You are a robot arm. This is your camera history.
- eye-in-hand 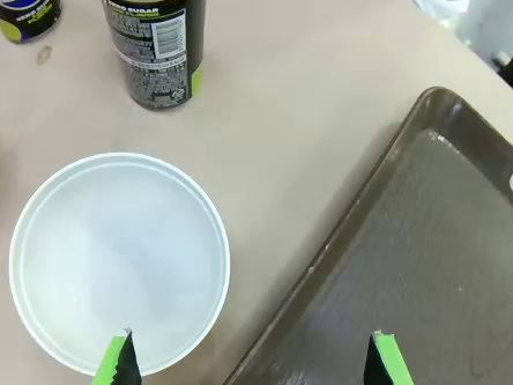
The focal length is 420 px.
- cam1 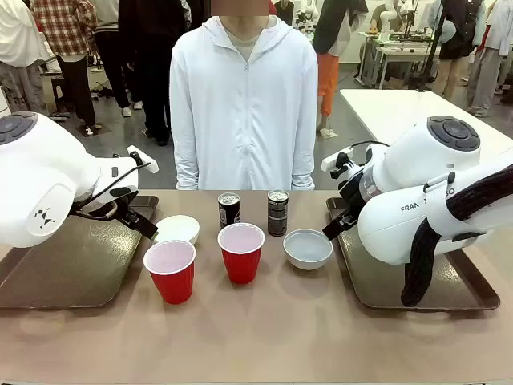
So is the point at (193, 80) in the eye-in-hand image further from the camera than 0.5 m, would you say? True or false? false
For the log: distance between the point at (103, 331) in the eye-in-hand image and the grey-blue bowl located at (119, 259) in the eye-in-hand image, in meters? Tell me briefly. approx 0.045 m
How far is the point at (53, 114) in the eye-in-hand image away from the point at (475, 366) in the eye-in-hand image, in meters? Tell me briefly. Looks like 0.341 m.
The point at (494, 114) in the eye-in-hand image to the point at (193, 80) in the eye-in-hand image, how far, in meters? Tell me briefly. Looks like 0.247 m.
